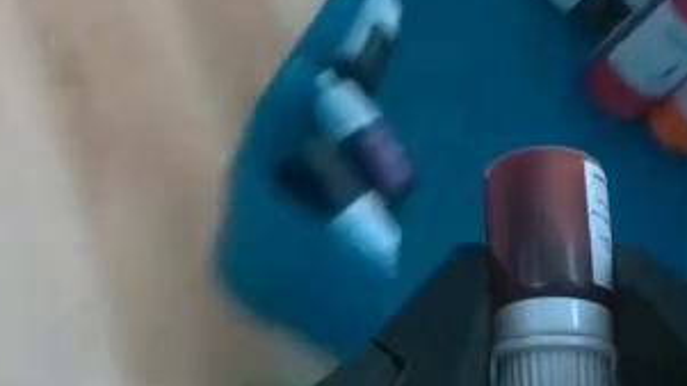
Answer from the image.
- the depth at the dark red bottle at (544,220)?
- 3.9 inches, roughly.
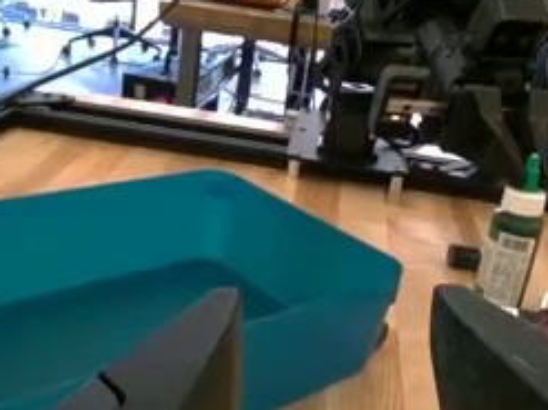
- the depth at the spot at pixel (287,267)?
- 18.5 inches, roughly.
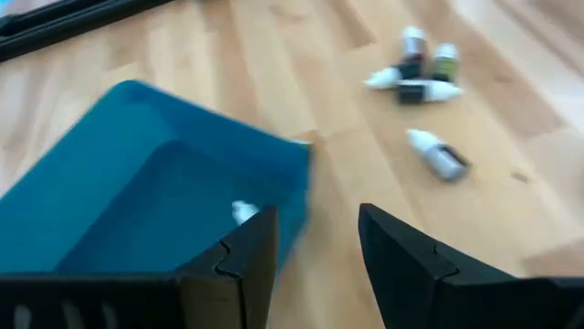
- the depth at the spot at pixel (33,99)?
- 14.3 inches, roughly.
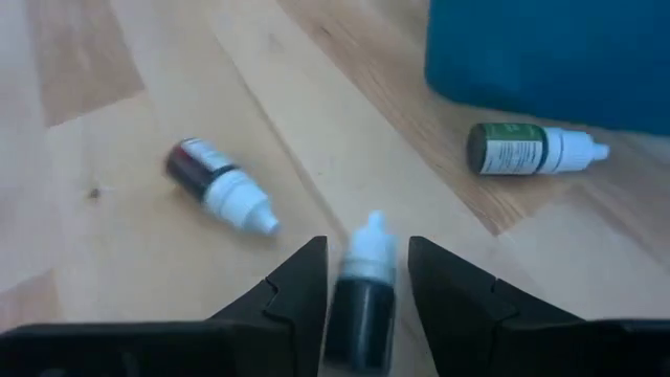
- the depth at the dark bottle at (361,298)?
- 3.7 inches, roughly.
